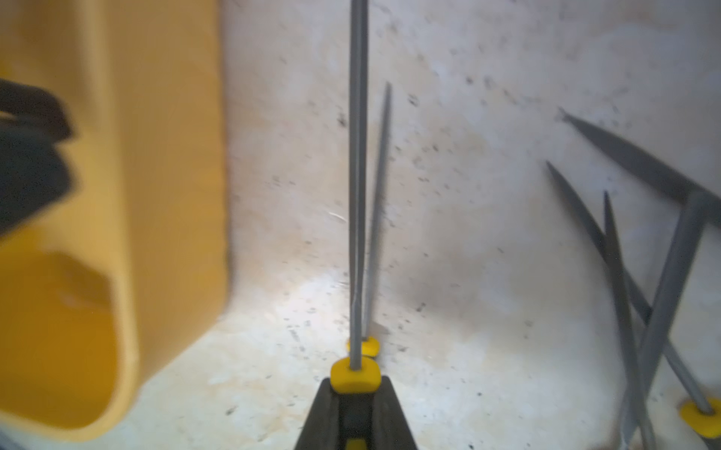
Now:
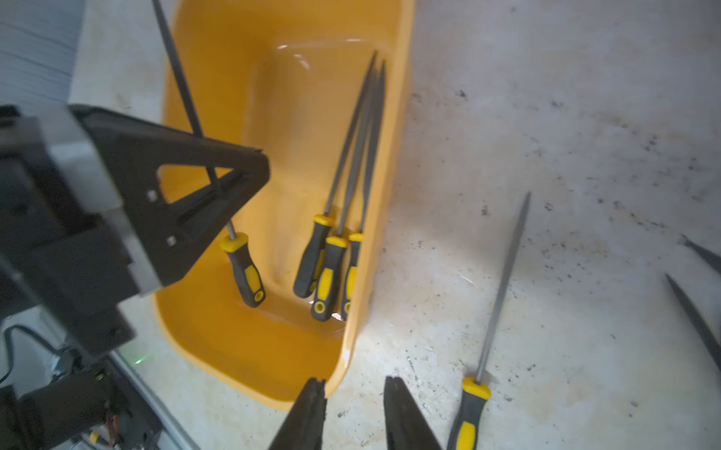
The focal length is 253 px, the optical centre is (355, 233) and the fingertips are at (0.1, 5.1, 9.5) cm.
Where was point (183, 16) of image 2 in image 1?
out of view
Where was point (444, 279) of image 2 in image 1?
[312, 220]
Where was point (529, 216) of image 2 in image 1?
[393, 117]
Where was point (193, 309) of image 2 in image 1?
out of view
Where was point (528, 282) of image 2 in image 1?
[404, 203]
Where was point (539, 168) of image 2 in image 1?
[395, 49]
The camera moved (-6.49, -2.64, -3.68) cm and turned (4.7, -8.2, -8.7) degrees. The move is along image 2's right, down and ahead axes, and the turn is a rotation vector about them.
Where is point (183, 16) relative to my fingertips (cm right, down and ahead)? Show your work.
In image 1: out of view, so can't triangulate
Depth by eye ≈ 16.0 cm
Right of the camera ≈ -11.0 cm
Down from the camera ≈ -12.9 cm
From the fingertips = (right, down, depth) - fingertips = (-11.0, -12.9, 16.0) - (0.1, 5.1, 9.5) = (-11.1, -18.0, 6.5) cm
Would the fingertips close on that exact spot? no
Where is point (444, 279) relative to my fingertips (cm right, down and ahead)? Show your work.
In image 1: (312, 220)
Lens distortion: small
Without the rotation = (312, 220) rotated by (-4.7, 8.2, 8.7) degrees = (349, 237)
Shift in x = 349 - 444 = -95 px
Pixels from centre = 349 - 355 = -6 px
Depth = (focal length * move right - pixels from centre * move ahead) / shift = (253 * (-6.49) - (-6) * (-3.68)) / (-95) = (-1641.97 - 22.08) / (-95) = -1664.05 / (-95) = 17.5 cm
Right of the camera ≈ 6.1 cm
Down from the camera ≈ 2.9 cm
From the fingertips = (right, down, depth) - fingertips = (6.1, 2.9, 17.5) - (0.1, 5.1, 9.5) = (6.0, -2.2, 8.0) cm
Would the fingertips close on that exact spot? no
